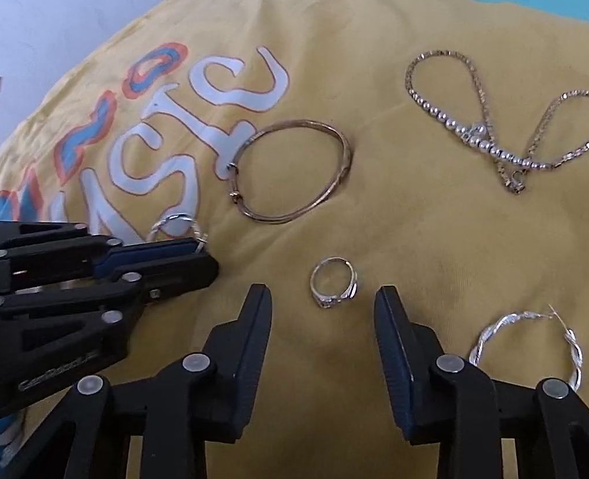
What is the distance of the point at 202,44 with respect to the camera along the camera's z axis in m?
0.30

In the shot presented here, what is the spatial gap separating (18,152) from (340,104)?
0.45 meters

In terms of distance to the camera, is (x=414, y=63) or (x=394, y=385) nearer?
(x=394, y=385)

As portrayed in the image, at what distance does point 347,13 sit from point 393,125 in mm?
142

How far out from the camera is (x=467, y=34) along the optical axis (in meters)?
0.18

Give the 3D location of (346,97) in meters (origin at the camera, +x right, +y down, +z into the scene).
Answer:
(0.029, -0.080, 0.189)

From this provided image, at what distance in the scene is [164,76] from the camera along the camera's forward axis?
28.3cm

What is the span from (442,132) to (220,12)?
31.8cm

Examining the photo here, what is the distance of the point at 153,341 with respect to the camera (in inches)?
5.94

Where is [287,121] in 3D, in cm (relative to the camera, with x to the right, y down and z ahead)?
(-0.5, -6.7, 19.7)

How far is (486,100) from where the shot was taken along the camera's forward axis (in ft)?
0.49

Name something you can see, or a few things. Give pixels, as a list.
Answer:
- small silver ring (335, 281)
- gold bangle (292, 171)
- tangled chain necklace (484, 142)

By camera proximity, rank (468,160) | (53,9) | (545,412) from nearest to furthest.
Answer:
(545,412), (468,160), (53,9)

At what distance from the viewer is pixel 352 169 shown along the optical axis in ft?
0.53

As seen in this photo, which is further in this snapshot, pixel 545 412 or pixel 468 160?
pixel 468 160

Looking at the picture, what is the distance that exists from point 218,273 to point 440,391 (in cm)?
11.4

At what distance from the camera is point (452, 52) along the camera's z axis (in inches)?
6.90

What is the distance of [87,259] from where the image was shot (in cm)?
15.8
